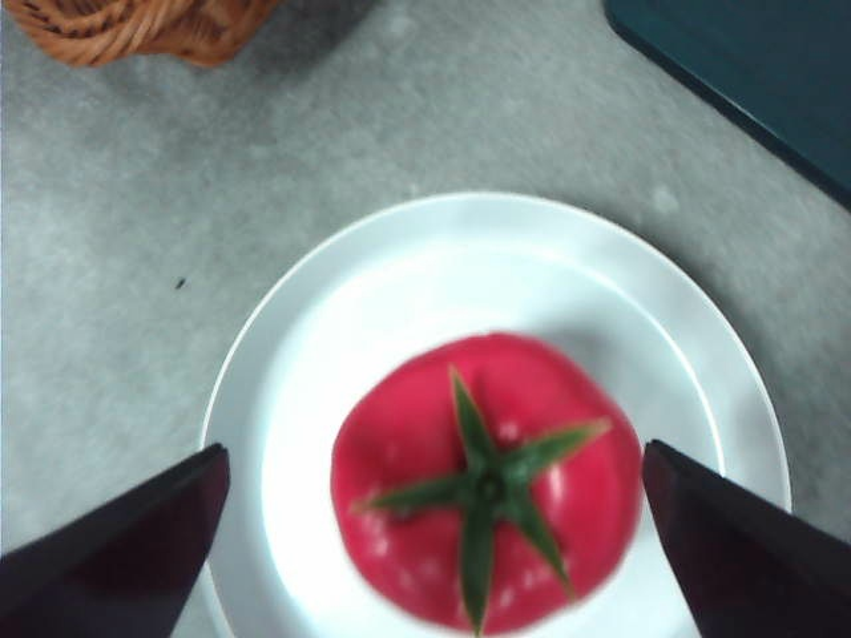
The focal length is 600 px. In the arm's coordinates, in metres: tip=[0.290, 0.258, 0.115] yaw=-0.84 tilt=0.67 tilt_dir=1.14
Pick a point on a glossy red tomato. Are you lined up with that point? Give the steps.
Glossy red tomato: at (484, 479)
Where the gripper would land if it went straight down: (462, 461)
Offset right in the image: about 0.005 m
Offset up in the image: about -0.005 m
Image right, in the arm's axes = (cos(yaw), sin(yaw)) = (cos(-0.84), sin(-0.84)) = (0.667, -0.745)
Image up, in the arm's axes = (-sin(yaw), cos(yaw)) = (0.745, 0.667)
Move = offset right * image right + offset up * image up = 0.005 * (0.667, -0.745) + (-0.005) * (0.745, 0.667) = (0.000, -0.007) m
Goal = tip + move = (0.290, 0.258) + (0.000, -0.007) = (0.290, 0.251) m
Distance to move = sqrt(0.000^2 + (-0.007)^2) = 0.007 m
Lined up (within 0.02 m)? 0.007 < 0.02, so yes
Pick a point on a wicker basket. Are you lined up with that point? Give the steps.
Wicker basket: at (133, 27)
Where the gripper would land if it went straight down: (462, 461)
Offset right in the image: about -0.110 m
Offset up in the image: about 0.136 m
Image right, in the arm's axes = (cos(yaw), sin(yaw)) = (cos(-0.84), sin(-0.84)) = (0.667, -0.745)
Image up, in the arm's axes = (-sin(yaw), cos(yaw)) = (0.745, 0.667)
Move = offset right * image right + offset up * image up = -0.110 * (0.667, -0.745) + 0.136 * (0.745, 0.667) = (0.028, 0.173) m
Goal = tip + move = (0.290, 0.258) + (0.028, 0.173) = (0.318, 0.431) m
Distance to move = sqrt(0.028^2 + 0.173^2) = 0.175 m
Lined up (within 0.02 m)? 0.175 >= 0.02, so no
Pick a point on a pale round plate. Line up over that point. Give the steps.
Pale round plate: at (399, 291)
Where the gripper would land if it went straight down: (462, 461)
Offset right in the image: about -0.038 m
Offset up in the image: about 0.058 m
Image right, in the arm's axes = (cos(yaw), sin(yaw)) = (cos(-0.84), sin(-0.84)) = (0.667, -0.745)
Image up, in the arm's axes = (-sin(yaw), cos(yaw)) = (0.745, 0.667)
Move = offset right * image right + offset up * image up = -0.038 * (0.667, -0.745) + 0.058 * (0.745, 0.667) = (0.018, 0.067) m
Goal = tip + move = (0.290, 0.258) + (0.018, 0.067) = (0.308, 0.325) m
Distance to move = sqrt(0.018^2 + 0.067^2) = 0.069 m
Already lined up (within 0.02 m)? 0.069 >= 0.02, so no
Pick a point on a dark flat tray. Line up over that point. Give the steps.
Dark flat tray: at (745, 65)
Where the gripper would land if it went straight down: (462, 461)
Offset right in the image: about 0.082 m
Offset up in the image: about 0.129 m
Image right, in the arm's axes = (cos(yaw), sin(yaw)) = (cos(-0.84), sin(-0.84)) = (0.667, -0.745)
Image up, in the arm's axes = (-sin(yaw), cos(yaw)) = (0.745, 0.667)
Move = offset right * image right + offset up * image up = 0.082 * (0.667, -0.745) + 0.129 * (0.745, 0.667) = (0.151, 0.025) m
Goal = tip + move = (0.290, 0.258) + (0.151, 0.025) = (0.441, 0.283) m
Distance to move = sqrt(0.151^2 + 0.025^2) = 0.153 m
Already lined up (within 0.02 m)? 0.153 >= 0.02, so no
